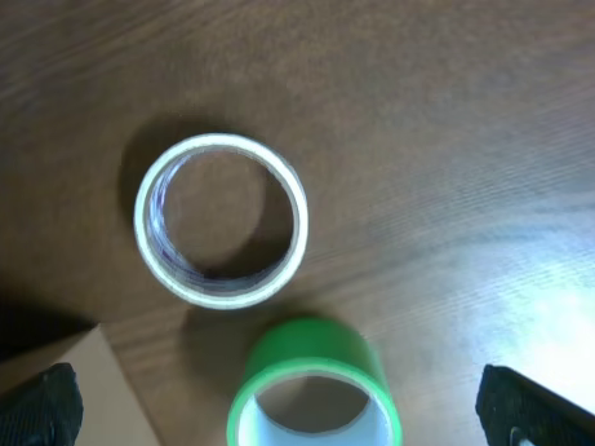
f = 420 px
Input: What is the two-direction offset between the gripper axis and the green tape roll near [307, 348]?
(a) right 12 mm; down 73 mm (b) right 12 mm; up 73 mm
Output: (a)
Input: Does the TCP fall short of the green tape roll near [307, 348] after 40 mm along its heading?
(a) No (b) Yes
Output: (b)
